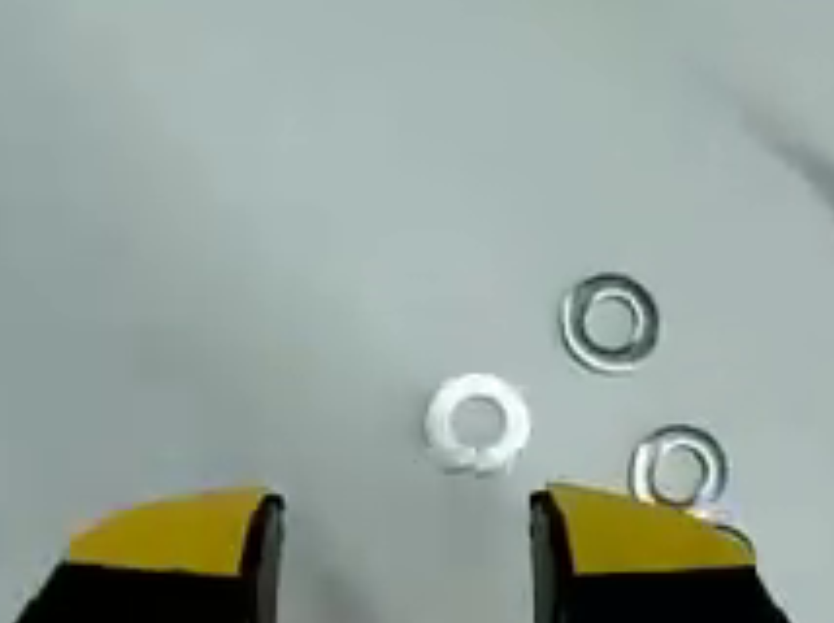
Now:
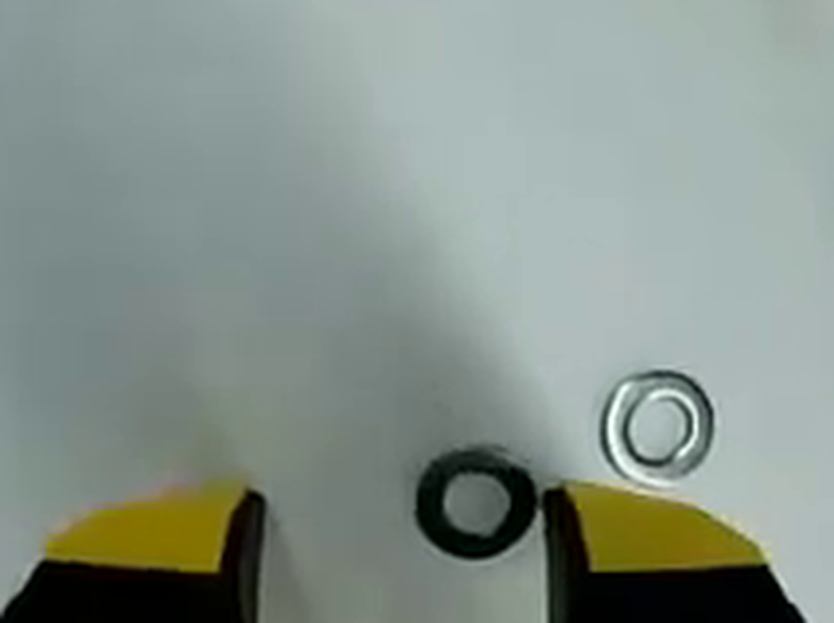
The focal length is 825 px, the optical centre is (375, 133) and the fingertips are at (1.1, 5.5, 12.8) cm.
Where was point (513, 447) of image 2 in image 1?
[488, 371]
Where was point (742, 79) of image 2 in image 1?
[596, 38]
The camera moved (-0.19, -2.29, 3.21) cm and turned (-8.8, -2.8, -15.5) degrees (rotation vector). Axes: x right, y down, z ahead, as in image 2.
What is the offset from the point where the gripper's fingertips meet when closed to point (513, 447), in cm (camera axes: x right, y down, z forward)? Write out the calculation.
Same point in image 1: (488, 371)
Lens distortion: large, but it mostly cancels out here
Corrected for the turn = (488, 371) rotated by (8.8, 2.8, 15.5) degrees = (475, 267)
Parallax in y = 267 - 447 = -180 px
Pixels from centre = 267 - 133 = 134 px
Depth = (focal length * move down - pixels from centre * move ahead) / parallax = (825 * (-2.29) - 134 * 3.21) / (-180) = (-1889.25 - 430.14) / (-180) = -2319.39 / (-180) = 12.9 cm
Right of the camera ≈ 2.3 cm
Down from the camera ≈ 5.2 cm
Offset = (right, down, depth) - fingertips = (2.3, 5.2, 12.9) - (1.1, 5.5, 12.8) = (1.2, -0.3, 0.1) cm
Between the fingers? yes
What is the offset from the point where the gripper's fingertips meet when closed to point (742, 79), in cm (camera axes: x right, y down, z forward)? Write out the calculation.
Same point in image 1: (596, 38)
Lens distortion: large, but it mostly cancels out here
Corrected for the turn = (596, 38) rotated by (8.8, 2.8, 15.5) degrees = (681, -23)
Parallax in y = -23 - 79 = -102 px
Pixels from centre = -23 - 133 = -156 px
Depth = (focal length * move down - pixels from centre * move ahead) / parallax = (825 * (-2.29) - (-156) * 3.21) / (-102) = (-1889.25 - (-500.76)) / (-102) = -1388.49 / (-102) = 13.6 cm
Right of the camera ≈ 6.5 cm
Down from the camera ≈ -1.0 cm
Offset = (right, down, depth) - fingertips = (6.5, -1.0, 13.6) - (1.1, 5.5, 12.8) = (5.4, -6.5, 0.8) cm
Between the fingers? no
